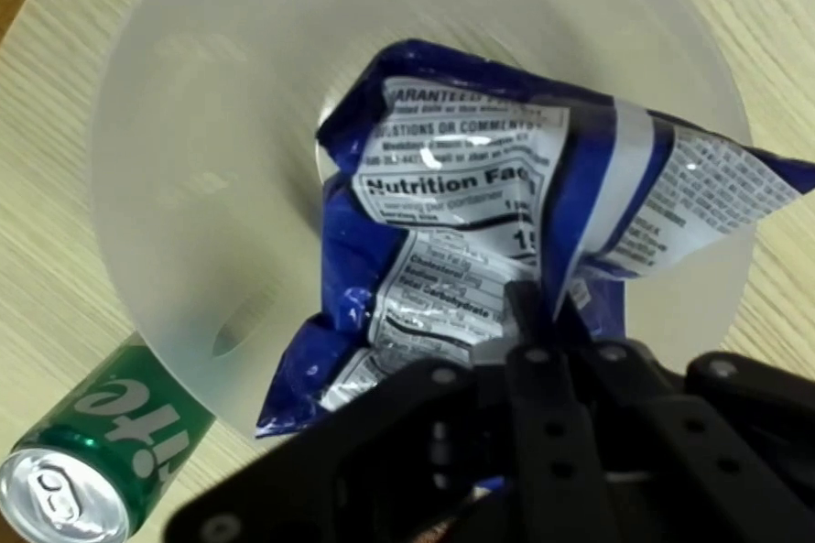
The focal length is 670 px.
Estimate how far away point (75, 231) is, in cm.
32.2
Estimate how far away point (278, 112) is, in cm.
27.9
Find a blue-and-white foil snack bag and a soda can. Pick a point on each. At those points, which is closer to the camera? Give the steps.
Blue-and-white foil snack bag: at (553, 210), depth ≈ 14.7 cm
Soda can: at (90, 469), depth ≈ 23.9 cm
Compare the depths: 14.7 < 23.9
Closer: blue-and-white foil snack bag
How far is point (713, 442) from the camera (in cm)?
9.2
